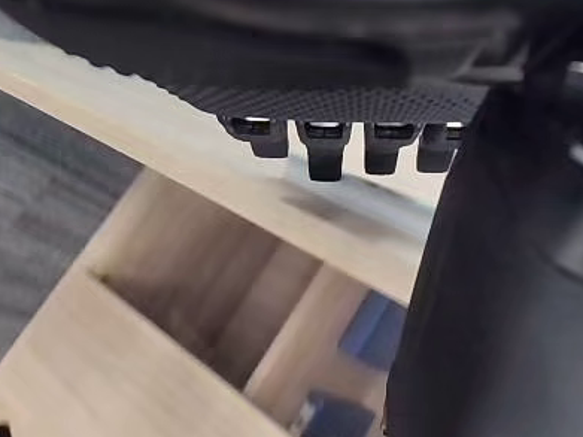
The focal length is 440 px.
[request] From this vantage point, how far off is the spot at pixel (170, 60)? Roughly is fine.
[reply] Roughly 0.06 m
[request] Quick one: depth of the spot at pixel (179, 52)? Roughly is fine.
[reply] Roughly 0.06 m
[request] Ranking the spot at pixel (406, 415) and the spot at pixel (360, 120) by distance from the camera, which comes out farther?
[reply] The spot at pixel (360, 120)
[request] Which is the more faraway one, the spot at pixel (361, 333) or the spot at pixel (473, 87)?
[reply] The spot at pixel (361, 333)
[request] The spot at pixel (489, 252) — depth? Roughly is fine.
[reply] Roughly 0.05 m
